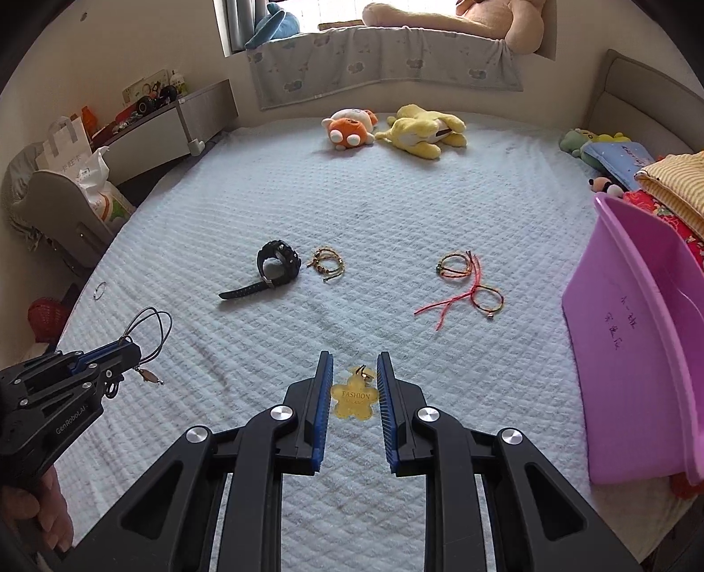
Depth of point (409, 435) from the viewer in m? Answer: 0.07 meters
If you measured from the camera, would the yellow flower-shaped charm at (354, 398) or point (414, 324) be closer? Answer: the yellow flower-shaped charm at (354, 398)
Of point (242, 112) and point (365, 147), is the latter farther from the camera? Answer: no
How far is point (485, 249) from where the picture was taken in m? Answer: 0.42 meters
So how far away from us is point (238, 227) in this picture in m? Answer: 0.51 meters
